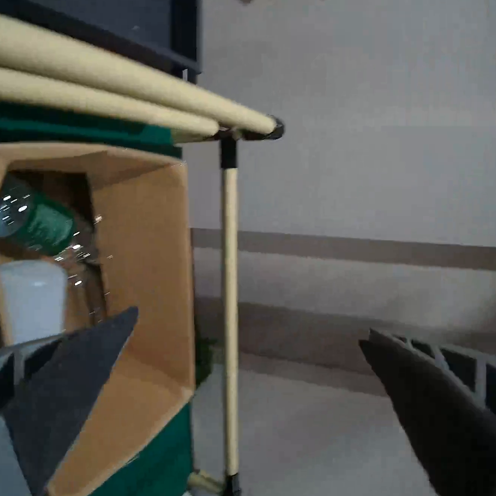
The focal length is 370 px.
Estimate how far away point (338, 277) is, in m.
2.01
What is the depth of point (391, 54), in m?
1.68
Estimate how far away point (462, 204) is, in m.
1.52
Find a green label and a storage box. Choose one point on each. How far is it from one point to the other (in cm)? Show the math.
Green label: pixel (48, 229), depth ≈ 36.5 cm
Storage box: pixel (135, 190), depth ≈ 43.2 cm
Gap in the image plane ≈ 8.5 cm
Depth gap = 43.2 − 36.5 = 6.7 cm
Total distance = √(gap in the image plane² + depth gap²) = √(8.5² + 6.7²) = 10.8 cm
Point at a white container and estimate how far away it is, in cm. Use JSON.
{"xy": [35, 286], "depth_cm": 34.3}
